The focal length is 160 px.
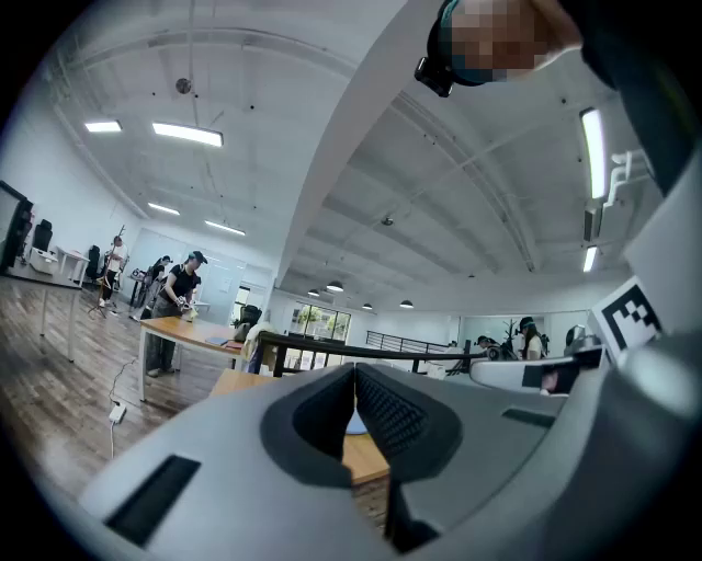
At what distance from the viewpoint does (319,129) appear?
1880 millimetres

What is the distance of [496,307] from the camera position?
4.189 metres

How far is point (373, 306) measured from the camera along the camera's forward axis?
7216mm

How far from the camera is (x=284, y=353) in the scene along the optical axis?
3.511ft

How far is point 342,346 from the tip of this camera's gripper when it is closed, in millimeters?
1255

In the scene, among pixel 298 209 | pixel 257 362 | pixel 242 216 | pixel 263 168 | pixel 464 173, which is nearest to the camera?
pixel 257 362

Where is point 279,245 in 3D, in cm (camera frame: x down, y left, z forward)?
(-119.6, 239.6, 515.2)

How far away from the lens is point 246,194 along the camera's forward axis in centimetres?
345.8

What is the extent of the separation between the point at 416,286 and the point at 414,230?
130.87 inches

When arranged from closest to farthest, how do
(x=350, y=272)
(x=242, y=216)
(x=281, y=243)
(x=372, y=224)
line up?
(x=372, y=224)
(x=242, y=216)
(x=281, y=243)
(x=350, y=272)

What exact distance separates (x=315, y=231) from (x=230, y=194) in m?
2.534

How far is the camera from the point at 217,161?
7.959ft

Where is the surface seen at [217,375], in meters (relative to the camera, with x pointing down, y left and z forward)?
(1.387, 1.982, 1.858)

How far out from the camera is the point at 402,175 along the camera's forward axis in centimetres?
239.1

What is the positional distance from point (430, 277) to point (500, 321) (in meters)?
2.973

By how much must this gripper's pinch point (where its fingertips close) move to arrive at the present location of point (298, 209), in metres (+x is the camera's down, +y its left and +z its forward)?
(-0.770, 0.529, 1.409)

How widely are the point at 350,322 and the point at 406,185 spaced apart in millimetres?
5705

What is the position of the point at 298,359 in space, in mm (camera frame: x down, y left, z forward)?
(3364, 2264, 6552)

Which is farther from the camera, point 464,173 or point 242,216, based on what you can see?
point 242,216

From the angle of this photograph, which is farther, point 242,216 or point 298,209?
point 242,216

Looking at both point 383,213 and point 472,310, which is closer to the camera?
point 383,213

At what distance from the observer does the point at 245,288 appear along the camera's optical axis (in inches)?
188.73

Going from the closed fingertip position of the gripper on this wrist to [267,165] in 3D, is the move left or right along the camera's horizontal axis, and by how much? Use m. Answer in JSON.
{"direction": "left", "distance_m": 1.649}

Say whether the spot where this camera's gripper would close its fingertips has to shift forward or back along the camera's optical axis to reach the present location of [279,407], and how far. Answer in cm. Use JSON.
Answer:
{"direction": "back", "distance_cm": 5.3}

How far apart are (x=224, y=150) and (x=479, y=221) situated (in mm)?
5252

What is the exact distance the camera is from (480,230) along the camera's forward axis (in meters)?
3.017

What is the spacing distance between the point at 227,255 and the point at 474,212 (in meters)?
6.526
